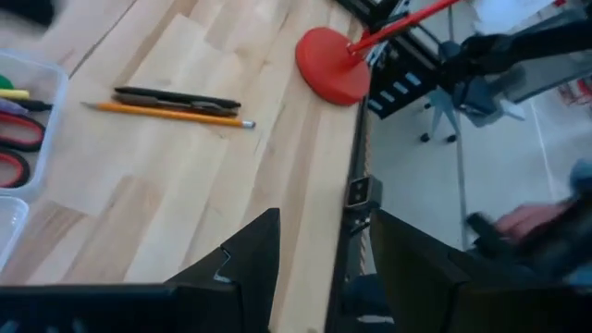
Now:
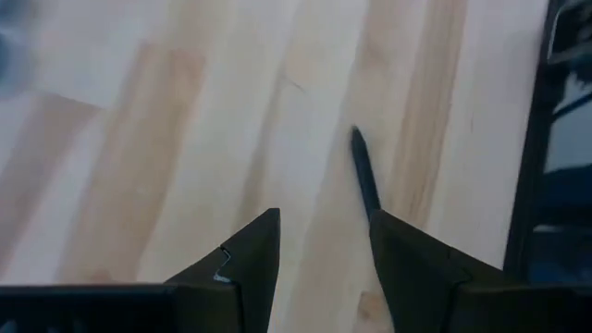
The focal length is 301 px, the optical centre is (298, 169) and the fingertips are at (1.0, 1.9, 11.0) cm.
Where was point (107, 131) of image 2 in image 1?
[91, 230]
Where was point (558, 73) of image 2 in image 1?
[350, 213]
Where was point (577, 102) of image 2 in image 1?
[358, 229]
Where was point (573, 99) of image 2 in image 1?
[356, 227]
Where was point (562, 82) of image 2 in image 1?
[353, 218]
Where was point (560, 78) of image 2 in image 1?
[351, 215]
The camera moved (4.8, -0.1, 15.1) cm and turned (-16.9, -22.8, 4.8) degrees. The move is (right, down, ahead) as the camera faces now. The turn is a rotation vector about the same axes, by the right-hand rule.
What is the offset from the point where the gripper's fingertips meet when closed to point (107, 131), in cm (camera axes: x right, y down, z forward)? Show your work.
Same point in image 1: (91, 230)
Lens distortion: small
Without the rotation = (91, 230) rotated by (16.9, 22.8, -4.8) degrees = (239, 147)
Parallax in x = 239 - 107 = 132 px
Pixels from centre = 239 - 298 = -59 px
Depth = (focal length * move right - pixels from centre * move ahead) / parallax = (301 * 4.8 - (-59) * 15.1) / 132 = (1444.8 - (-890.9)) / 132 = 2335.7 / 132 = 17.7 cm
Right of the camera: about -11.4 cm
Down from the camera: about -2.2 cm
From the fingertips = (right, down, depth) - fingertips = (-11.4, -2.2, 17.7) - (1.0, 1.9, 11.0) = (-12.4, -4.1, 6.7) cm
Is that point where the fingertips would close? no
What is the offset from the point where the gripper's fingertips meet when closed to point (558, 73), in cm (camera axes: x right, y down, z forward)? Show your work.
Same point in image 1: (350, 213)
Lens distortion: small
Without the rotation = (350, 213) rotated by (16.9, 22.8, -4.8) degrees = (492, 111)
Parallax in x = 492 - 558 = -66 px
Pixels from centre = 492 - 298 = 194 px
Depth = (focal length * move right - pixels from centre * move ahead) / parallax = (301 * 4.8 - 194 * 15.1) / (-66) = (1444.8 - 2929.4) / (-66) = -1484.6 / (-66) = 22.5 cm
Right of the camera: about 19.7 cm
Down from the camera: about -7.3 cm
From the fingertips = (right, down, depth) - fingertips = (19.7, -7.3, 22.5) - (1.0, 1.9, 11.0) = (18.7, -9.2, 11.5) cm
Is that point where the fingertips would close? no
